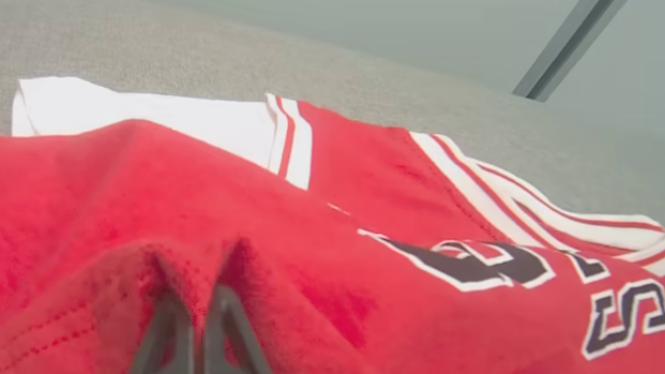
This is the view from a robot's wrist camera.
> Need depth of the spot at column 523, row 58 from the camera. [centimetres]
86.2 centimetres.
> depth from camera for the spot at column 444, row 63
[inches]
32.8 inches.
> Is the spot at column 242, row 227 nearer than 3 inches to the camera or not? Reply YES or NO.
NO.
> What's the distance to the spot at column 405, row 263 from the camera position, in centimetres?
15.4 centimetres.
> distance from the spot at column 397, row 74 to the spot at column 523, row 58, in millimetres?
509 millimetres.
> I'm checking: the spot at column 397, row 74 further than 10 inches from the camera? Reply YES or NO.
YES.
